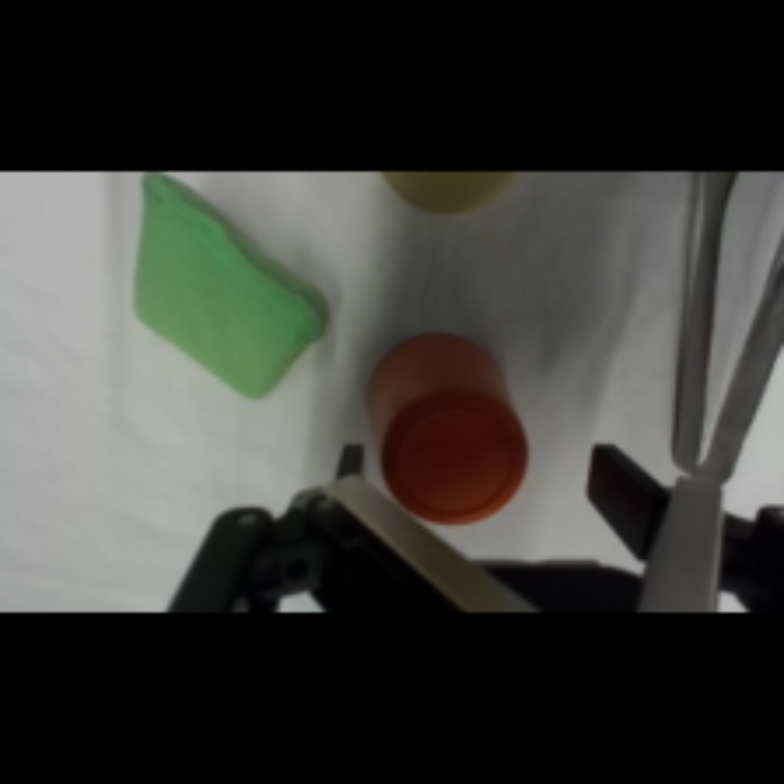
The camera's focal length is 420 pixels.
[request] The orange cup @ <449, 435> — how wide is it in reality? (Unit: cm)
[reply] Approx. 5.4 centimeters
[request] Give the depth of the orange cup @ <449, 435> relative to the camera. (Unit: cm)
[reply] Approx. 16.7 centimeters
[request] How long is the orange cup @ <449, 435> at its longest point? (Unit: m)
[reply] Approx. 0.090 meters
